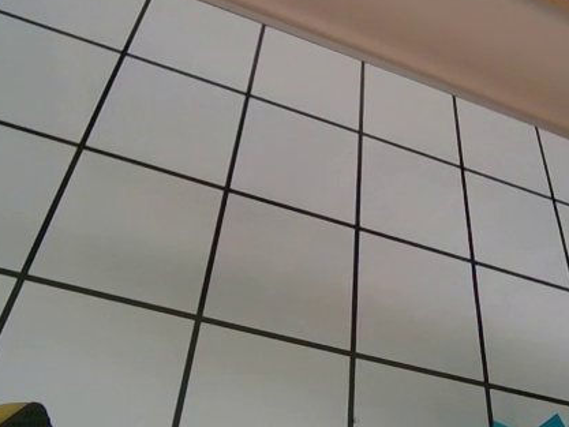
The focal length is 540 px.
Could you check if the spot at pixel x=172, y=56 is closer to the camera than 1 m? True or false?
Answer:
true
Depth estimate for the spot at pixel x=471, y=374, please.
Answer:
about 35.7 cm
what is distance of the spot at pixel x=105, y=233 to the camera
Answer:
about 33.1 cm
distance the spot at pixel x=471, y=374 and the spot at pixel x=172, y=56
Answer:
about 32.9 cm
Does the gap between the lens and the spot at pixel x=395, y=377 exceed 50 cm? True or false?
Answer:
false
